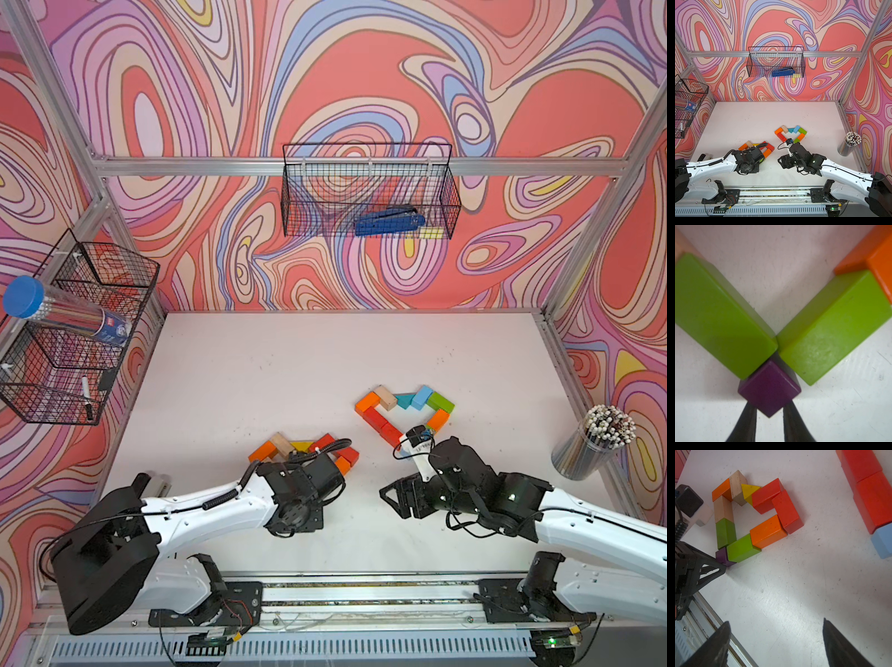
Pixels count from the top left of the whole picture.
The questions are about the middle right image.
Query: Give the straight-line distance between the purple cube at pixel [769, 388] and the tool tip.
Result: 2.6 cm
